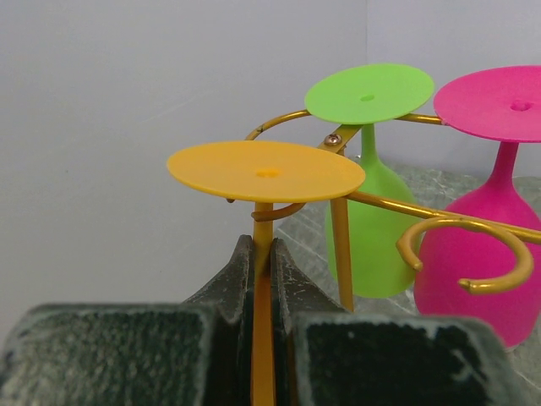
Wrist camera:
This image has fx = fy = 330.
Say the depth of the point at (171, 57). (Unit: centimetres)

38.3 centimetres.

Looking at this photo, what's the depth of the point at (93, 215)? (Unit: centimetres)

35.8 centimetres.

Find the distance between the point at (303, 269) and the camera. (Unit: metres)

0.558 metres.

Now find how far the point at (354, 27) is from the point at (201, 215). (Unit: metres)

0.513 metres.

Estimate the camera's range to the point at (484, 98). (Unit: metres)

0.164 metres.

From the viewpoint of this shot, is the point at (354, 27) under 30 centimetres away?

No.

